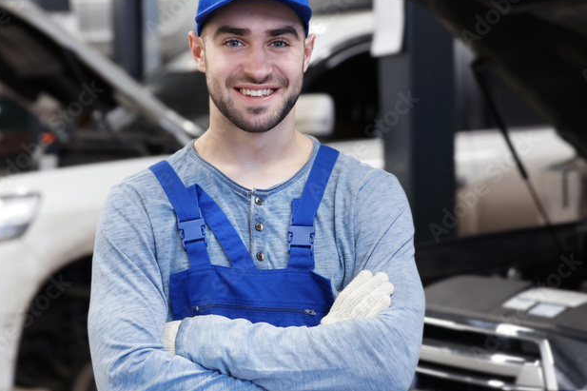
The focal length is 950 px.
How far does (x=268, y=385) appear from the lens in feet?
4.41

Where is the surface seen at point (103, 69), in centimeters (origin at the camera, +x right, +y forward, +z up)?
(-78, 386, 52)

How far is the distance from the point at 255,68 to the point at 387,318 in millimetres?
423

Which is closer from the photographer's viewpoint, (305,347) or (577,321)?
(305,347)

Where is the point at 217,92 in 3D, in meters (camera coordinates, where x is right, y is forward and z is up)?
(-0.12, 1.45, 0.16)

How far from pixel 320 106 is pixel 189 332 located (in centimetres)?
225

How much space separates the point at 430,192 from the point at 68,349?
1624 millimetres

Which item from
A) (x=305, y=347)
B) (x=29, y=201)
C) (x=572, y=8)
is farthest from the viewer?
(x=29, y=201)

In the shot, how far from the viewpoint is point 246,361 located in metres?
1.34

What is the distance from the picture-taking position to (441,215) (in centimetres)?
398

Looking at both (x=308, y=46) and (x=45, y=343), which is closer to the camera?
(x=308, y=46)

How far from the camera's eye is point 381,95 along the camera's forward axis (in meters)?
3.98

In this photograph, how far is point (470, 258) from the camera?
3.07 m

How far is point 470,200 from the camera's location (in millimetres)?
5035

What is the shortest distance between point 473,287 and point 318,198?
49.1 inches

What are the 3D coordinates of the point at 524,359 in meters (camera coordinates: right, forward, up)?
(0.53, 2.23, -0.38)

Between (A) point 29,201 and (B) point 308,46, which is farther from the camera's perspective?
(A) point 29,201

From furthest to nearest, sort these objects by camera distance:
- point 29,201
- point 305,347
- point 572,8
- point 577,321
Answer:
point 29,201
point 572,8
point 577,321
point 305,347

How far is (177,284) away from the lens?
1438 millimetres

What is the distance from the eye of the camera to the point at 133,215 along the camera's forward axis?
1457mm

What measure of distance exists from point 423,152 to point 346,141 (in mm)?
1136

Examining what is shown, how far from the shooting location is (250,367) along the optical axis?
133cm

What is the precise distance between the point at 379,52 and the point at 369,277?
2496mm
